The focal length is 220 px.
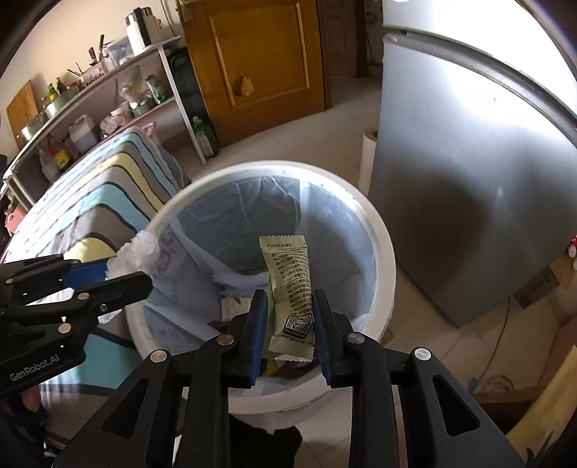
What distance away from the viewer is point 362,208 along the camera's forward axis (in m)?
0.187

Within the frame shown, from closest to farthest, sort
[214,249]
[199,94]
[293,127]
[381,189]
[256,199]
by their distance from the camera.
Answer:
[256,199]
[214,249]
[381,189]
[199,94]
[293,127]

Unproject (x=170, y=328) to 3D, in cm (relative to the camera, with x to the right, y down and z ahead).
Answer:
(-11.4, 8.4, 18.5)

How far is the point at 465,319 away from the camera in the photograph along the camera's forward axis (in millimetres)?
428

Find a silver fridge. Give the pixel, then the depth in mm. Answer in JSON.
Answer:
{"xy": [469, 180], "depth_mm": 285}

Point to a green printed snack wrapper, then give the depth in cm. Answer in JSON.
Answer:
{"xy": [289, 266], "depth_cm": 12.6}

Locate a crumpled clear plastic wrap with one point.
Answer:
[141, 248]

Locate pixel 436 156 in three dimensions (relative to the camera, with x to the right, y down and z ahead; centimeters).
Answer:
(28.4, -16.5, 33.0)

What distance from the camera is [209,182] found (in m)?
0.238

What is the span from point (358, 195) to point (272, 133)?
120.4 centimetres

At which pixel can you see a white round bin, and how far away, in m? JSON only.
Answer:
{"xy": [382, 245], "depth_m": 0.163}

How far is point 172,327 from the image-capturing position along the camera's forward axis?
0.189m

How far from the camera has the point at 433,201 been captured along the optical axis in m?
0.395

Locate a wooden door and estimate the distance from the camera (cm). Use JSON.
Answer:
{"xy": [260, 65], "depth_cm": 92.4}

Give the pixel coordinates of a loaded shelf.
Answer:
(91, 86)

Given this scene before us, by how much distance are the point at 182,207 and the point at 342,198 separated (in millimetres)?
174

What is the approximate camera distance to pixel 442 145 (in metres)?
0.304

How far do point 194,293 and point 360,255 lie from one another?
0.200 meters

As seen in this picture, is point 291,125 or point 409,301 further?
point 291,125

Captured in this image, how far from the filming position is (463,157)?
273mm

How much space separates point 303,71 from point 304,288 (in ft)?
4.676

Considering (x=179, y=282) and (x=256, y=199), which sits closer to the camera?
(x=179, y=282)

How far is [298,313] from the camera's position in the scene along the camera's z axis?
110 millimetres
